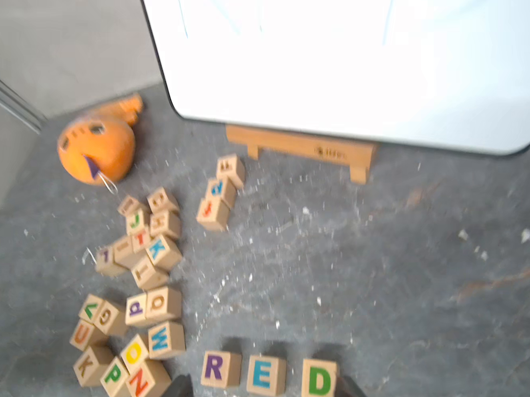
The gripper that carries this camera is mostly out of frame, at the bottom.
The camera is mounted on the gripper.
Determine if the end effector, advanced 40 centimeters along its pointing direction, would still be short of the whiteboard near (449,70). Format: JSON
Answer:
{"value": false}
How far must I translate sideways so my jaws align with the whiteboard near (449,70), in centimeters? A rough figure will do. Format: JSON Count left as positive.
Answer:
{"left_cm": -15}
